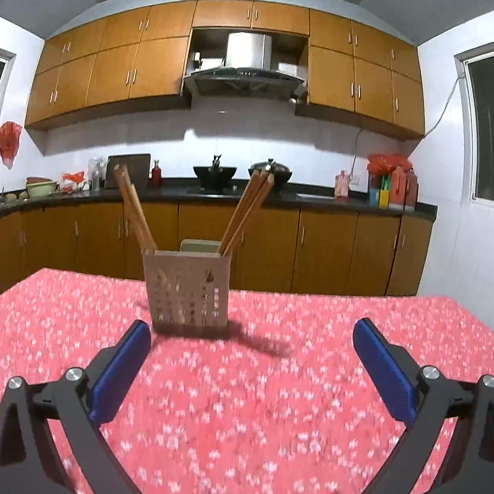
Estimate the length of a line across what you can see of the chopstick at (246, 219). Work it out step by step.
Physical size ≈ 12.7 cm
Edges: (226, 255), (273, 174)
Apparent size = √((273 − 226)² + (255 − 174)²) = 94 px
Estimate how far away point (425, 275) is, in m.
1.716
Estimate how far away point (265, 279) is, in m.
1.659
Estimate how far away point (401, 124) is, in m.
1.573
